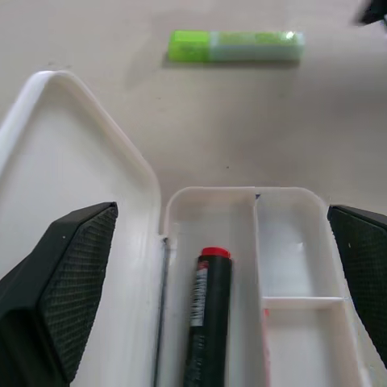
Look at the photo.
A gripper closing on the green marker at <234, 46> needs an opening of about 2.6 cm.
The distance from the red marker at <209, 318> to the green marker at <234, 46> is 22.4 cm.
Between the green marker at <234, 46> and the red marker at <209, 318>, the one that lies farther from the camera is the green marker.
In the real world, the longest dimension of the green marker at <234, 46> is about 11.6 cm.
